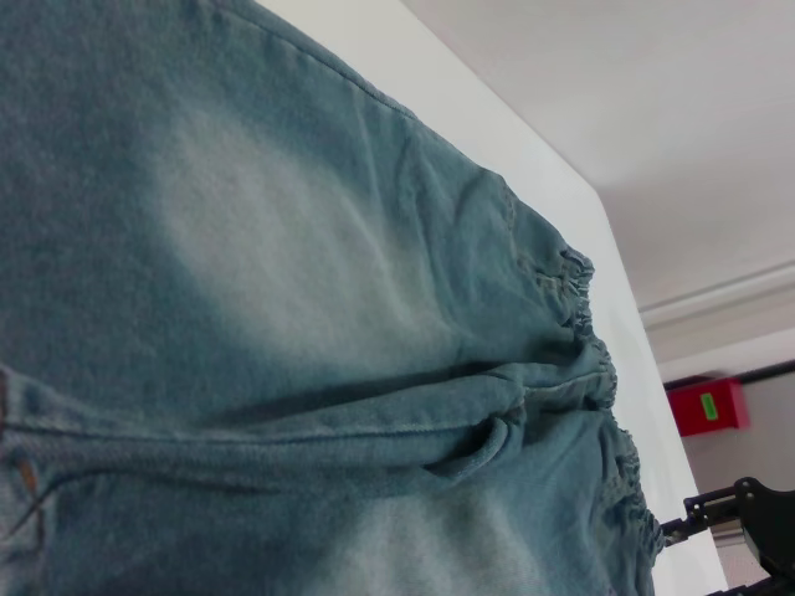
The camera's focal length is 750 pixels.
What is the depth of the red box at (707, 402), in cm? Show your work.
True span ≈ 14.9 cm
Edges: (704, 383), (712, 429)
Span in pixels = √((712 - 704)² + (429 - 383)²) = 47 px
Depth = focal length · true span / span in pixels = 750 · 14.9 / 47 = 237.8 cm
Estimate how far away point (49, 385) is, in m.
0.178
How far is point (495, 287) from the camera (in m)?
0.453
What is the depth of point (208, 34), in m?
0.281
